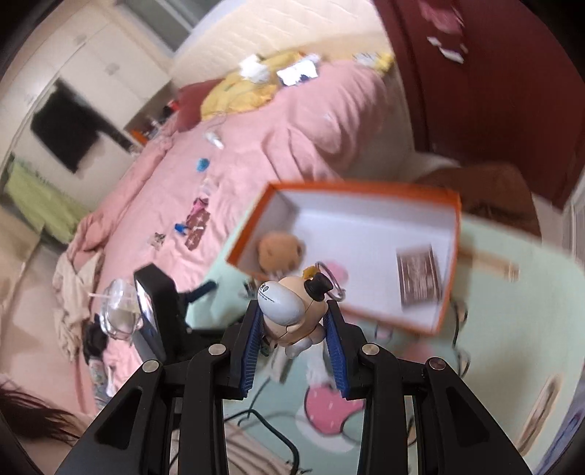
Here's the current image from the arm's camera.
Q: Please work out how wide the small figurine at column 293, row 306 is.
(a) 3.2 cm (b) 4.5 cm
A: a
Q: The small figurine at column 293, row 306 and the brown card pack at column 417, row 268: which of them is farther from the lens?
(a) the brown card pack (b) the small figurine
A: a
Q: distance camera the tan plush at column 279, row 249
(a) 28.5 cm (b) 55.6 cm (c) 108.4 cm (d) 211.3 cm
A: a
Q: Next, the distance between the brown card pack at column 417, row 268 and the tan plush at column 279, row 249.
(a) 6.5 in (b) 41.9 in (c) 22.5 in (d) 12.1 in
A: a
